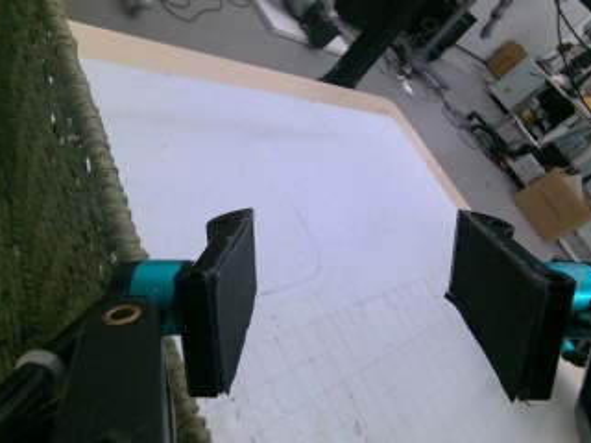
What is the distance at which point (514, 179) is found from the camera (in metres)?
3.097

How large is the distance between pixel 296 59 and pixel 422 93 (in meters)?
1.356

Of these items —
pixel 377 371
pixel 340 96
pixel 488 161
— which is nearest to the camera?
pixel 377 371

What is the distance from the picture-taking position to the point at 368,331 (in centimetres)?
33.4

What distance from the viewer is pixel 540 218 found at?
2656 mm

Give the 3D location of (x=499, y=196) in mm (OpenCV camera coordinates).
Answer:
(1428, -174, 2725)

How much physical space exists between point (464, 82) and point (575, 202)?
1.953 meters

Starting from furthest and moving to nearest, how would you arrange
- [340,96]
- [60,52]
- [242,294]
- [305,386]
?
[340,96]
[305,386]
[60,52]
[242,294]

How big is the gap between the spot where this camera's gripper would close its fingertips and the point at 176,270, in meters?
0.051

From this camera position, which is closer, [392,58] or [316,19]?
[316,19]

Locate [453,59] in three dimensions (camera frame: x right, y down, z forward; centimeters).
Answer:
(165.7, -169.4, 410.4)

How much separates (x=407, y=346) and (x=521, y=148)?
3.472 metres

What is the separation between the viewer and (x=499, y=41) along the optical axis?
4.119 m

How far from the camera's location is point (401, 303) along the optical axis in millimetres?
382

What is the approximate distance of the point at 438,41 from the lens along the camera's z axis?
3401 millimetres

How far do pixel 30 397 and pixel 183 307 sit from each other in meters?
0.025

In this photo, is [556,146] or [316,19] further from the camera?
[556,146]

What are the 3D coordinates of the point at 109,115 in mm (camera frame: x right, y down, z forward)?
(-140, -81, 310)

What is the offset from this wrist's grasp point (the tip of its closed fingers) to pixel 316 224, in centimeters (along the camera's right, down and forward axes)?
(0.5, -0.5, 26.5)

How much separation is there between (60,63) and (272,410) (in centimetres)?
21.1

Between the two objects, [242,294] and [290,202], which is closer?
[242,294]

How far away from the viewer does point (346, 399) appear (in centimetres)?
28.1

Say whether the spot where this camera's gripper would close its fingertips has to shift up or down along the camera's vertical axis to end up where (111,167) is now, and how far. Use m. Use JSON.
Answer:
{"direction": "up", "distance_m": 0.025}

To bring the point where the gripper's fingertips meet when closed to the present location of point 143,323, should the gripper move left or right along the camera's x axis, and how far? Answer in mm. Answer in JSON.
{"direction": "left", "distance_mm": 40}

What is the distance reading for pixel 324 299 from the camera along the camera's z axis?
0.326m

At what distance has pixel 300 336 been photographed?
11.42 inches

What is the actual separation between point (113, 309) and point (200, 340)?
0.016 meters
